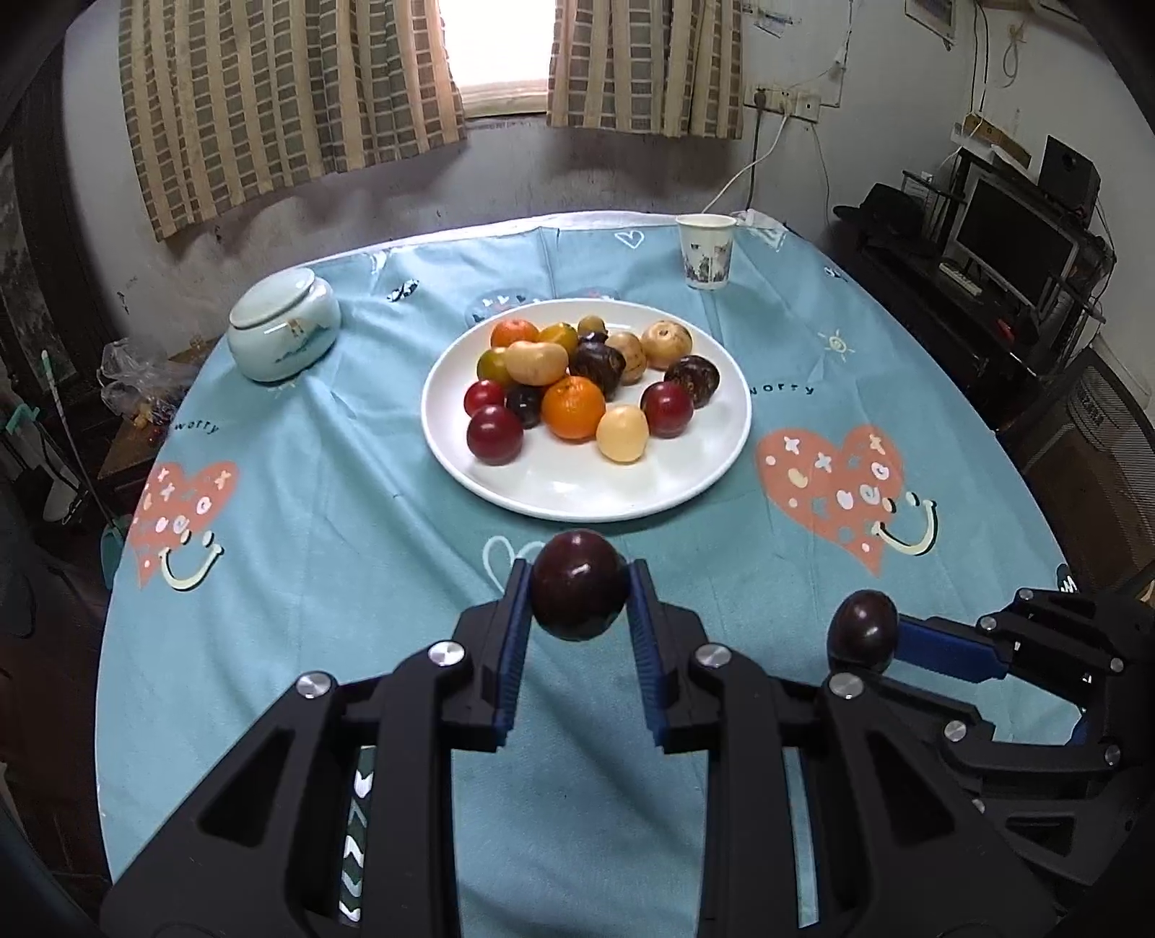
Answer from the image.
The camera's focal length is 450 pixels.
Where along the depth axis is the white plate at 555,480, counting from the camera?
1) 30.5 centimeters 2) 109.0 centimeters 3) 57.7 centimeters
1)
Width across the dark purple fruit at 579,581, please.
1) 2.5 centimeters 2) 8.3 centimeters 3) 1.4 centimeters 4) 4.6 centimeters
1)
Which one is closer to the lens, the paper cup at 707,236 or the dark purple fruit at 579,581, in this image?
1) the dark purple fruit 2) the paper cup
1)
